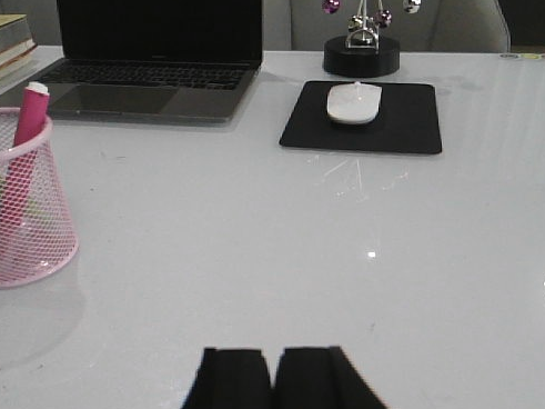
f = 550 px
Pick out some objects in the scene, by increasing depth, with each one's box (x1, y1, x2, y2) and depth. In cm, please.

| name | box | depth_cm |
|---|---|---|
| white computer mouse | [326, 81, 382, 124] | 60.2 |
| black mouse pad | [280, 81, 442, 154] | 61.2 |

